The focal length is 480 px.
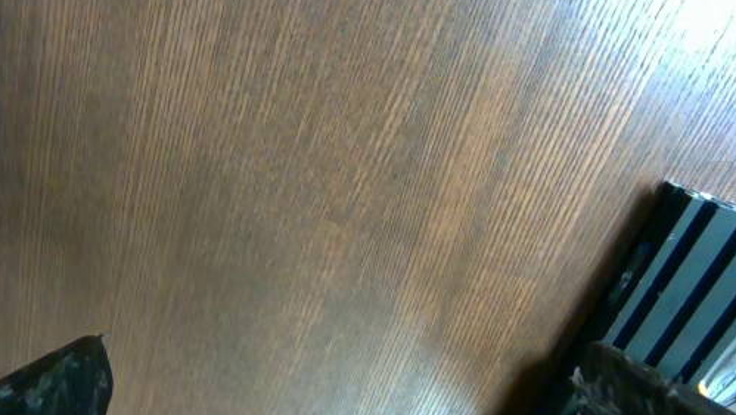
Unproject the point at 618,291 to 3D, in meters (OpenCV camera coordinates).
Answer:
(0.125, 0.042, 0.246)

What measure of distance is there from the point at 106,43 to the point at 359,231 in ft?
0.49

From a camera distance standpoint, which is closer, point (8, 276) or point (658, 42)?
point (658, 42)

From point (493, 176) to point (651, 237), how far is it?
0.08 m

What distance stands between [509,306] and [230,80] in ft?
0.61

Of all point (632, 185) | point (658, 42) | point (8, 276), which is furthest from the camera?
point (8, 276)

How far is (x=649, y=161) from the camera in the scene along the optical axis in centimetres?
23.2

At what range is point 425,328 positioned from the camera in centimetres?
26.9

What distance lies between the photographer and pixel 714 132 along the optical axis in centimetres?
22.6

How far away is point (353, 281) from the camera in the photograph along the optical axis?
0.846 feet

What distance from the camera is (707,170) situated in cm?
23.3

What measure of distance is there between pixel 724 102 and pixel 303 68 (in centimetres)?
19.1

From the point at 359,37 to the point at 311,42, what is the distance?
0.02 meters

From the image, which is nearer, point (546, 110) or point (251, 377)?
point (546, 110)

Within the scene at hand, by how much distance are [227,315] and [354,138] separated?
0.12m

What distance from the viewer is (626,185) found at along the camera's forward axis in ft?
0.78

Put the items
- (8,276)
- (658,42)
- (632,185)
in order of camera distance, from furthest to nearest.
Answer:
1. (8,276)
2. (632,185)
3. (658,42)

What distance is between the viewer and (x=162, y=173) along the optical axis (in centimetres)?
23.6

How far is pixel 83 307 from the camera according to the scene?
0.878 ft

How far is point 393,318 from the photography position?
0.27 meters

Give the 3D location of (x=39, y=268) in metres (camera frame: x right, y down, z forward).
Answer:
(-0.184, 0.034, 0.258)

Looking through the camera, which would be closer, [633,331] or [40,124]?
[40,124]

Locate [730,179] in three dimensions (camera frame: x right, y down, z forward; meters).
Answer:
(0.173, -0.014, 0.235)
